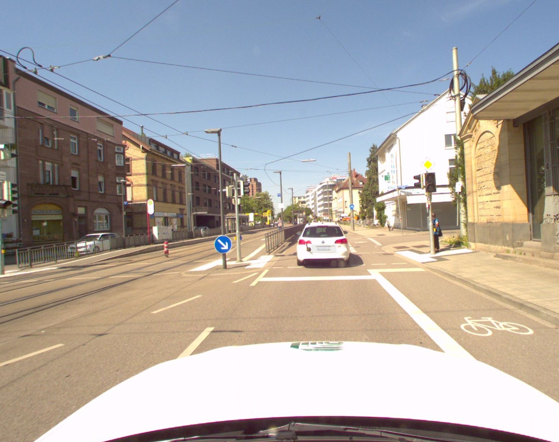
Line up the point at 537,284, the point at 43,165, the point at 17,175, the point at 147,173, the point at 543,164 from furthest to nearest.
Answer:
the point at 147,173 → the point at 43,165 → the point at 17,175 → the point at 543,164 → the point at 537,284

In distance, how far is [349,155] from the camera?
3817 centimetres

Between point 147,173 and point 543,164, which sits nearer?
point 543,164

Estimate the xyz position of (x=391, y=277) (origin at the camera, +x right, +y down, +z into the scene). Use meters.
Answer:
(2.92, 1.41, 8.06)

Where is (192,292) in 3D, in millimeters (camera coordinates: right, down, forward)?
(-1906, 1608, 7643)

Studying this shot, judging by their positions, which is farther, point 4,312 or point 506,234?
point 506,234

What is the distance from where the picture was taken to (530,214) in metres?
8.35

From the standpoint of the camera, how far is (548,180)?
26.8 ft

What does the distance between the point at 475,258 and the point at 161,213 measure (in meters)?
47.4

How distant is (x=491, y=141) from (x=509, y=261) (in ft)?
13.3

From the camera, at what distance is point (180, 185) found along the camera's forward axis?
192ft

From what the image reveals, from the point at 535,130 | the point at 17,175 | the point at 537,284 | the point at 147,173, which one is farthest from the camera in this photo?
the point at 147,173

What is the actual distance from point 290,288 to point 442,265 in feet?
15.2

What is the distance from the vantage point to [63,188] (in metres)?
30.1

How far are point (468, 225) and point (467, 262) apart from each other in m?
3.86

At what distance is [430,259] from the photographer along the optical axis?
10314 mm

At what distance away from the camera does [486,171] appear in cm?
1058

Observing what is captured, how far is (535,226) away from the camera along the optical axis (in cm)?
812

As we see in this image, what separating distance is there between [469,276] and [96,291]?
9.42 metres

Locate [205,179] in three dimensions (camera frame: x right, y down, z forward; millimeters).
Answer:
(-15173, -8611, 70846)

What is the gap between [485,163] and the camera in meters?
10.6

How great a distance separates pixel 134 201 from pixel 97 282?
39.3 metres

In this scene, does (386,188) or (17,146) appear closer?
(17,146)
